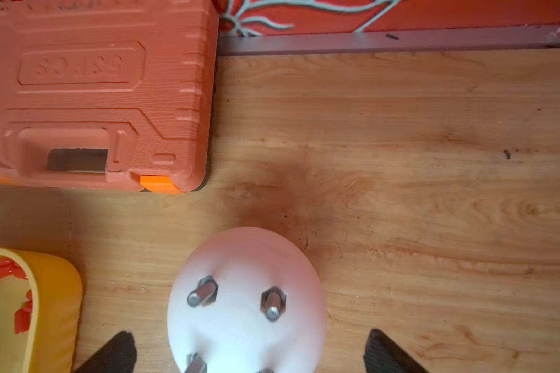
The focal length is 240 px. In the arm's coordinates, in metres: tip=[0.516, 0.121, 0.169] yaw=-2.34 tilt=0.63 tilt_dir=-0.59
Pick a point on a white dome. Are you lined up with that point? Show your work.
White dome: at (241, 342)
Where the gripper would land, going straight down: (261, 313)
Offset right in the picture ~ -0.012 m
Offset up in the picture ~ -0.015 m
Picture right, in the arm's axes = (cos(yaw), sin(yaw)) = (cos(-2.34), sin(-2.34)) = (-0.696, -0.718)
Picture up, in the arm's axes = (-sin(yaw), cos(yaw)) = (0.718, -0.696)
Move = offset right * picture right + offset up * picture up = -0.012 * (-0.696, -0.718) + (-0.015) * (0.718, -0.696) = (-0.002, 0.019) m
Target = tip + move = (0.516, 0.121) + (-0.002, 0.019) = (0.514, 0.140) m
Distance to move = sqrt((-0.002)**2 + 0.019**2) = 0.019 m
Lined up (within 0.02 m)? 0.019 < 0.02, so yes
